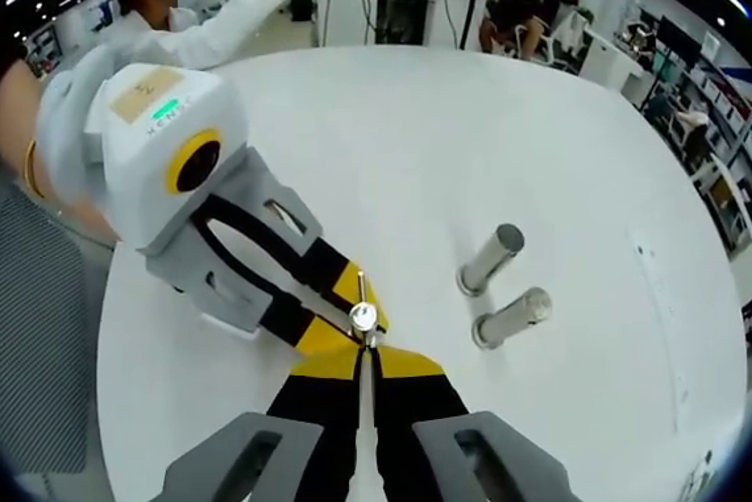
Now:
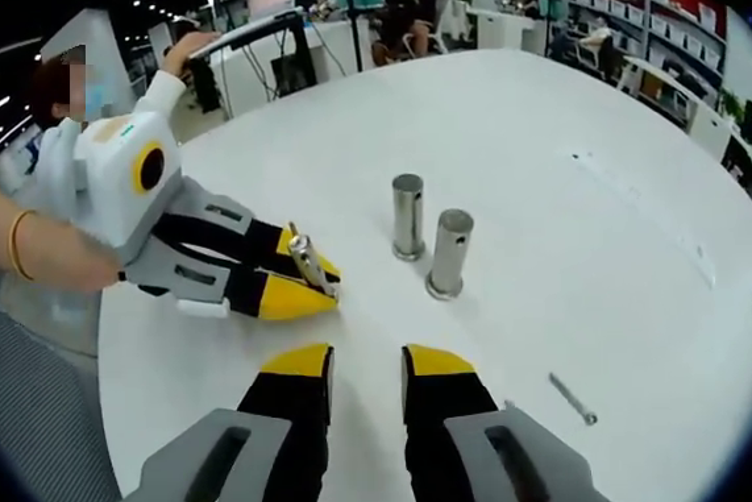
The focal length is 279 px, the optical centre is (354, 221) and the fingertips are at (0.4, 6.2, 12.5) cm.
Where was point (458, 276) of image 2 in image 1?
[506, 337]
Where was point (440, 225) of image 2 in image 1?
[522, 298]
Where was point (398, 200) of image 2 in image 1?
[491, 247]
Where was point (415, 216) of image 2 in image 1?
[498, 266]
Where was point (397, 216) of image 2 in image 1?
[481, 255]
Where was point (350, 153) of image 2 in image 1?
[445, 145]
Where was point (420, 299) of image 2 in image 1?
[462, 338]
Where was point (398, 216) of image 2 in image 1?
[482, 255]
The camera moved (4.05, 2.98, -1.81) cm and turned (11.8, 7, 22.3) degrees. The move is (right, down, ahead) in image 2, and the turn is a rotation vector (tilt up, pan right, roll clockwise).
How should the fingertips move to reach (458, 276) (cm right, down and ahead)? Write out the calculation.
Same point in image 1: (506, 337)
Lens distortion: too large to triangulate
Estimated depth ≈ 16.2 cm
Right of the camera ≈ 6.5 cm
Down from the camera ≈ 3.4 cm
From the fingertips = (right, down, depth) − fingertips = (6.5, 3.4, 16.2) − (0.4, 6.2, 12.5) = (6.1, -2.8, 3.7) cm
If I closed now, would that point be between the fingertips? no
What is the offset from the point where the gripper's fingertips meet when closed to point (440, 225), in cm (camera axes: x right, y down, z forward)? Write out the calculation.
Same point in image 1: (522, 298)
Lens distortion: too large to triangulate
Estimated depth ≈ 14.3 cm
Right of the camera ≈ 4.6 cm
Down from the camera ≈ 0.2 cm
From the fingertips = (right, down, depth) − fingertips = (4.6, 0.2, 14.3) − (0.4, 6.2, 12.5) = (4.2, -6.0, 1.8) cm
If I closed now, would that point be between the fingertips? no
